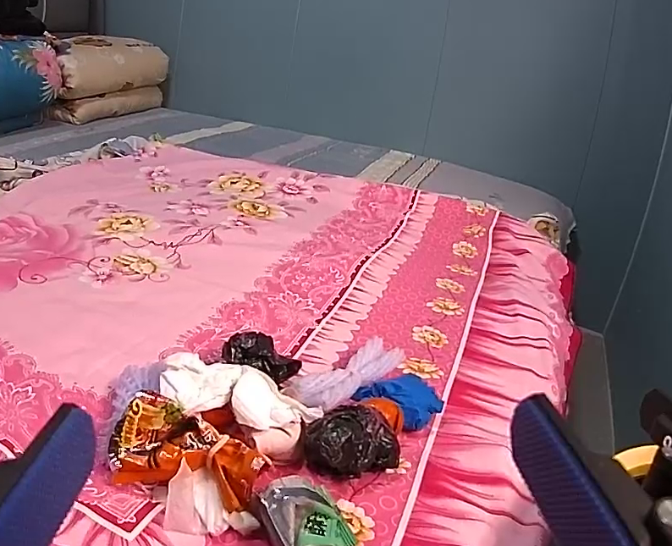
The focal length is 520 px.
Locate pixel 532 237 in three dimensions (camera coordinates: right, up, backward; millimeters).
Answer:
(413, 72, -1038)

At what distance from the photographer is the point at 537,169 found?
5.777 feet

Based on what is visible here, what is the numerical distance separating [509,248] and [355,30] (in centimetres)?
125.5

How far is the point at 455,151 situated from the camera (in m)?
1.861

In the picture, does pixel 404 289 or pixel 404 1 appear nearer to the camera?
pixel 404 289

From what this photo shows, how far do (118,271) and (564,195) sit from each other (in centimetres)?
155.8

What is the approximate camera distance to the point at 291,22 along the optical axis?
1932 mm

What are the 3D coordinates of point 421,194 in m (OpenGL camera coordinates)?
(0.196, 0.179, -1.176)

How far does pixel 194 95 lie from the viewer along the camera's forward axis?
2.214 m

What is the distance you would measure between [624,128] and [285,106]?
4.358ft

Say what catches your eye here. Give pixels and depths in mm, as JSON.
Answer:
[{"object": "green packet", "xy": [316, 527], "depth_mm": 358}, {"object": "orange wrapper", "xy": [176, 447], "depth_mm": 377}, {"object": "pink flowered bed cover", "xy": [151, 269], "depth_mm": 767}, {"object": "blue glove", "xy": [404, 396], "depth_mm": 522}]

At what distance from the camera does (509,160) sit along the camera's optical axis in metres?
1.794

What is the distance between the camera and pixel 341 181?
4.021 feet

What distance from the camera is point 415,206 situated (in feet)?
3.708

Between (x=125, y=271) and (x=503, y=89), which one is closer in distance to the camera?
(x=125, y=271)

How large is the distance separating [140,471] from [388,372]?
1.053 feet

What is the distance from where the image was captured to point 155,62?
2.053m

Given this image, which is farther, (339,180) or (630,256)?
(630,256)
